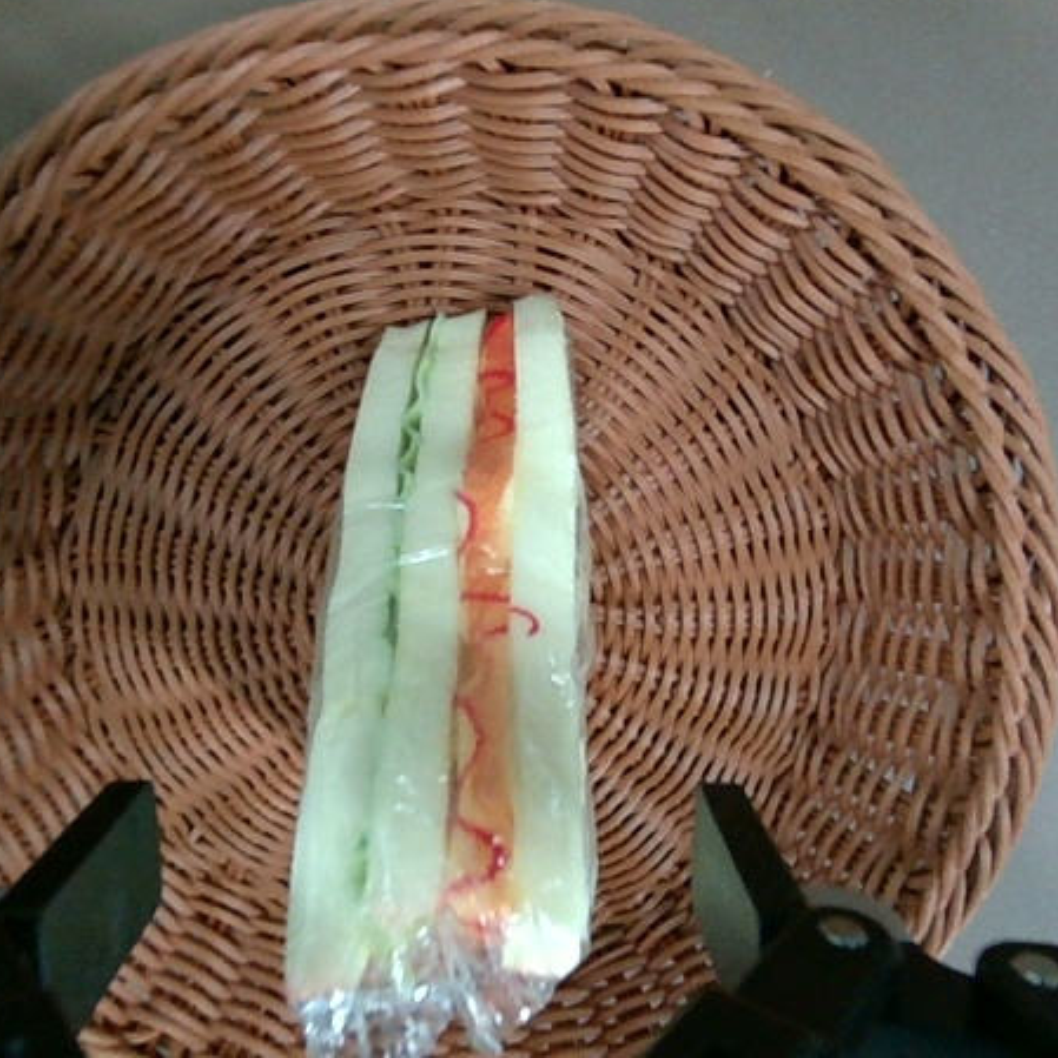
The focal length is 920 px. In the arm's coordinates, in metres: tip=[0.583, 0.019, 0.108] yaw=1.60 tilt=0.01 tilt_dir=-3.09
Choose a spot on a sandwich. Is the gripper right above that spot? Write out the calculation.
Sandwich: at (448, 705)
Going straight down, the gripper lands at: (433, 797)
Gap right in the picture: about 0.003 m
Gap up in the picture: about 0.015 m
Picture right, in the arm's axes = (cos(yaw), sin(yaw)) = (cos(1.60), sin(1.60)) = (-0.029, 1.000)
Picture up, in the arm's axes = (-sin(yaw), cos(yaw)) = (-1.000, -0.029)
Move = gap right * picture right + gap up * picture up = 0.003 * (-0.029, 1.000) + 0.015 * (-1.000, -0.029) = (-0.015, 0.003) m
Target = tip + move = (0.583, 0.019) + (-0.015, 0.003) = (0.568, 0.022) m
Distance to move = sqrt((-0.015)^2 + 0.003^2) = 0.015 m
Lined up (within 0.02 m)? 0.015 < 0.02, so yes
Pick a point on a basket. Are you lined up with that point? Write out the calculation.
Basket: at (849, 399)
Going straight down, the gripper lands at: (433, 797)
Gap right in the picture: about 0.102 m
Gap up in the picture: about 0.066 m
Picture right, in the arm's axes = (cos(yaw), sin(yaw)) = (cos(1.60), sin(1.60)) = (-0.029, 1.000)
Picture up, in the arm's axes = (-sin(yaw), cos(yaw)) = (-1.000, -0.029)
Move = gap right * picture right + gap up * picture up = 0.102 * (-0.029, 1.000) + 0.066 * (-1.000, -0.029) = (-0.069, 0.100) m
Target = tip + move = (0.583, 0.019) + (-0.069, 0.100) = (0.514, 0.119) m
Distance to move = sqrt((-0.069)^2 + 0.100^2) = 0.121 m
Lined up (within 0.02 m)? 0.121 >= 0.02, so no
